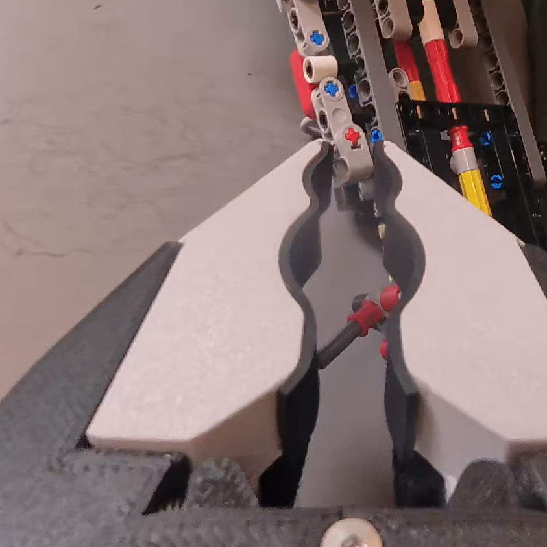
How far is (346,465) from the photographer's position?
18.6cm

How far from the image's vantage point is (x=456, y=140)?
162 mm

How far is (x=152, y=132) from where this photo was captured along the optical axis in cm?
18.9

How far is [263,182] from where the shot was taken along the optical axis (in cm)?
11.3

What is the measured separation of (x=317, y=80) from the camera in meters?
0.147

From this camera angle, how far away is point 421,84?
16.6 centimetres

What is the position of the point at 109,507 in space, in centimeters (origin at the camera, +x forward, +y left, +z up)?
(6.5, 1.7, -2.4)

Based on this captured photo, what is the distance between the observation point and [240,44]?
0.671ft

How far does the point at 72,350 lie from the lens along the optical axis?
8.3cm

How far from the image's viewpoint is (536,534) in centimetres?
5.3
